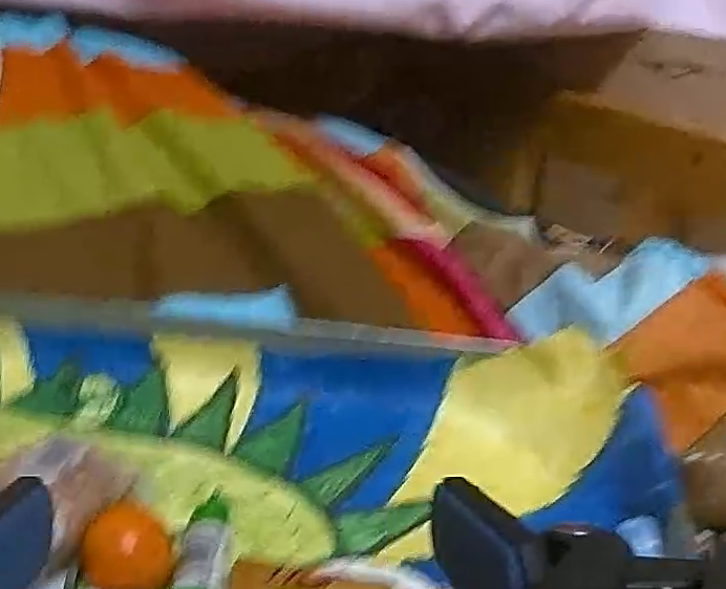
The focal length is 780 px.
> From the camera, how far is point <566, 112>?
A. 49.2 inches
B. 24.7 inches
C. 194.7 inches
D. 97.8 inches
B
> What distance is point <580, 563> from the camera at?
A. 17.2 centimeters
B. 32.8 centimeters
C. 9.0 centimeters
C
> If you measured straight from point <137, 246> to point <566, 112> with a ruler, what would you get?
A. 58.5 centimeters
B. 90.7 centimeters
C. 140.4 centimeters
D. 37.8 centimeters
D
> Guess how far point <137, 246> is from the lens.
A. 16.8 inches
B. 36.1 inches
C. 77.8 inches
A
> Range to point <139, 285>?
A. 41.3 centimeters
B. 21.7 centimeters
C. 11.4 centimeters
A
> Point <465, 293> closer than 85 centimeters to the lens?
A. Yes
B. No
A
